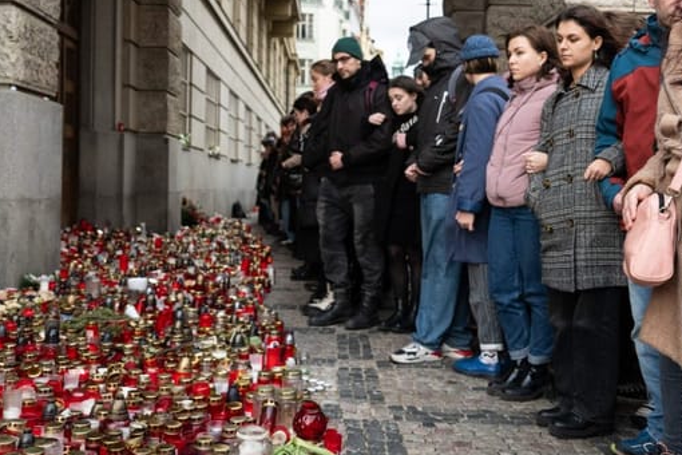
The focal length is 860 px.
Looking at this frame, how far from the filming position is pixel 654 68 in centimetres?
356

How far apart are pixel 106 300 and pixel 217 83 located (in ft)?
43.5

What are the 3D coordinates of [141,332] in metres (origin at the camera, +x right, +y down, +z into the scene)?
(-1.16, 0.61, 5.10)

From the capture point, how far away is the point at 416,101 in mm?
6405

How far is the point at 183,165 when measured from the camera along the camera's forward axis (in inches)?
549

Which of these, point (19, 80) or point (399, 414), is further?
point (19, 80)

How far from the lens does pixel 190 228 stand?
1329cm

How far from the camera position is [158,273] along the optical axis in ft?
25.1

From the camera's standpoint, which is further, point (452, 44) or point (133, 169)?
point (133, 169)

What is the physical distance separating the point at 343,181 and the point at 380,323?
3.85 feet

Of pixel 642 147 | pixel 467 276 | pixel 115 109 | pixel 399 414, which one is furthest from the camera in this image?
pixel 115 109

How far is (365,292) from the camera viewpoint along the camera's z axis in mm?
6687

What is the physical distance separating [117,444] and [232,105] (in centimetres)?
1949

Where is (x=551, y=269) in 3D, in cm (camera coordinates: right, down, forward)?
(97, 19, 398)

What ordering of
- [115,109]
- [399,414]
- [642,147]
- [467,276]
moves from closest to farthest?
[642,147] → [399,414] → [467,276] → [115,109]

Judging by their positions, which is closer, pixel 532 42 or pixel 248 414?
pixel 248 414

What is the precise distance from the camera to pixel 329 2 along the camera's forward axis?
2617 inches

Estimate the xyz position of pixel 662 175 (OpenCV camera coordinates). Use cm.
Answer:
(109, -17, 289)

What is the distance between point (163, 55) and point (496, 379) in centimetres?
839

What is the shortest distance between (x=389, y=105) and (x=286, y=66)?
43410 mm

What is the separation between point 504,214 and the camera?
4.74 meters

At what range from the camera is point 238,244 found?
11.2 meters

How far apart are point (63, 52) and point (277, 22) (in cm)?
2729
